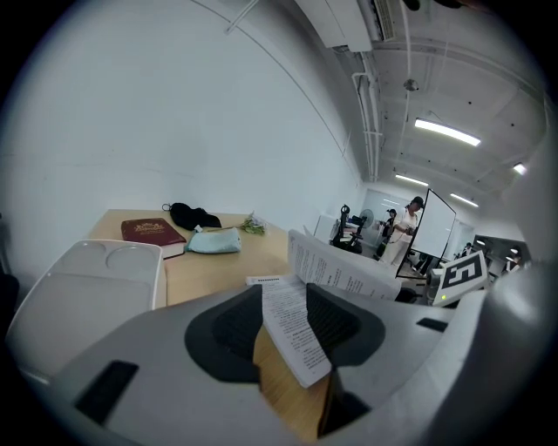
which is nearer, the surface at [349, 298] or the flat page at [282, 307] I'd say the surface at [349, 298].
